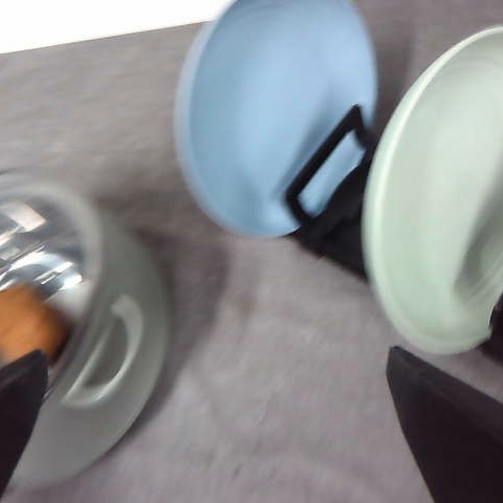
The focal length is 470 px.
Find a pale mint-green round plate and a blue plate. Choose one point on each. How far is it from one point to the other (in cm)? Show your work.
Pale mint-green round plate: at (454, 198), depth ≈ 32.4 cm
Blue plate: at (275, 72), depth ≈ 39.0 cm
Offset across the image ≈ 15.9 cm
Depth offset = 39.0 - 32.4 = 6.6 cm
Straight-line distance = √(offset across the image² + depth offset²) = √(15.9² + 6.6²) = 17.2 cm
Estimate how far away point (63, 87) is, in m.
0.70
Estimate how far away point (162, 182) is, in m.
0.54
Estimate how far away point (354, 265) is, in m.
0.40
